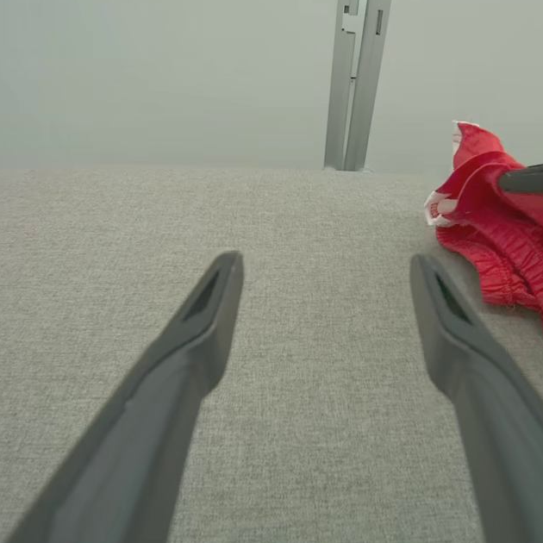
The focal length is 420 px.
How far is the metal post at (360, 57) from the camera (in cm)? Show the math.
Physical size ≈ 7.9 cm
Endpoints: (333, 55), (381, 60)
Size in the image = √((381 - 333)² + (60 - 55)²) = 48 px
Distance = focal length × physical size / size in the image = 420 × 7.9 / 48 = 69.1 cm
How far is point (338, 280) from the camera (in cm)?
28.6
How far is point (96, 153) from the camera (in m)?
0.736
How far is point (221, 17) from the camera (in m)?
0.631
